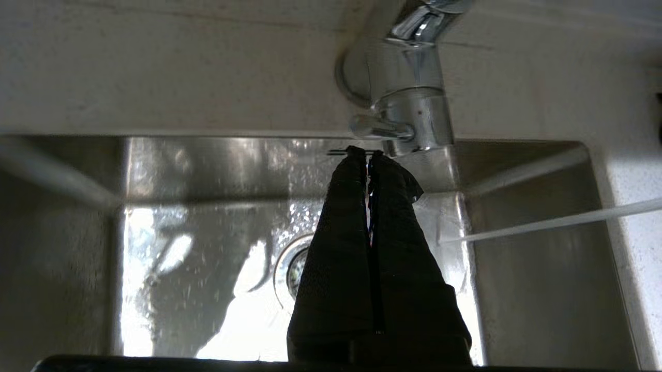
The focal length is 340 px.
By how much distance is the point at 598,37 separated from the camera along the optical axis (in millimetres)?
332

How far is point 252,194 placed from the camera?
42.2cm

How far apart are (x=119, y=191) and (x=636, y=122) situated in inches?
22.03

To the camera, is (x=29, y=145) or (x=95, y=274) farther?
(x=95, y=274)

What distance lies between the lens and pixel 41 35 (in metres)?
0.22

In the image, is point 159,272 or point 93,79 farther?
point 159,272

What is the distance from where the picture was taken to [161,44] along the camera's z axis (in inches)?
9.50

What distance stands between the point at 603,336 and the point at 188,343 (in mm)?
444

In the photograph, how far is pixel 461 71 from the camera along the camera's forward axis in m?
0.30

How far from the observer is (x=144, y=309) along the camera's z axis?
1.259 feet

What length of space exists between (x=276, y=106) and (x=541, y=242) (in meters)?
0.34

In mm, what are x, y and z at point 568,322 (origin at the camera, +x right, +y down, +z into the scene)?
(262, 146, 373)

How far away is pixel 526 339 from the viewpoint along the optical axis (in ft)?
1.38

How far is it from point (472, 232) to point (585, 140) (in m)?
0.20

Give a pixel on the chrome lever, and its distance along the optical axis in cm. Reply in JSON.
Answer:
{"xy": [380, 128], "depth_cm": 20.7}

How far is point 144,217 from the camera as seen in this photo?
397 millimetres

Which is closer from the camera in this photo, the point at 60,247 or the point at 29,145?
the point at 29,145

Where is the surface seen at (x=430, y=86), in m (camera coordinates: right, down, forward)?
(0.060, -0.063, 0.204)
